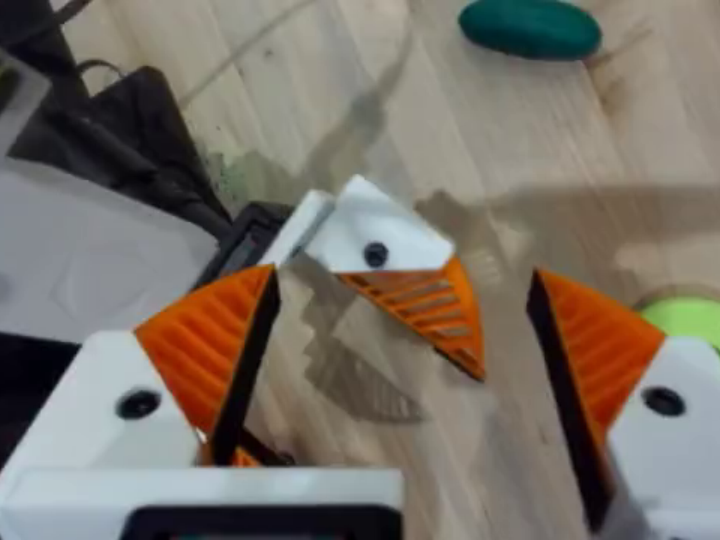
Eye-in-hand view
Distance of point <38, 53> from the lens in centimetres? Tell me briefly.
Point <38, 53> sits about 45.1 cm away.
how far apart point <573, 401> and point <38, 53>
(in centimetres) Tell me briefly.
~49.0 cm
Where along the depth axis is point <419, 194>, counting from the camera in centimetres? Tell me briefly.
Roughly 40.3 cm from the viewpoint.
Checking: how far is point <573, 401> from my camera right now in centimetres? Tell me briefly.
12.5 cm from the camera.
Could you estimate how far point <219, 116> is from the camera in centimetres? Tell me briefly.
Looks like 44.0 cm.
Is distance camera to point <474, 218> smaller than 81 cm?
Yes.
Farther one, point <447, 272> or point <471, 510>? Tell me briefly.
Point <471, 510>, I'd say.
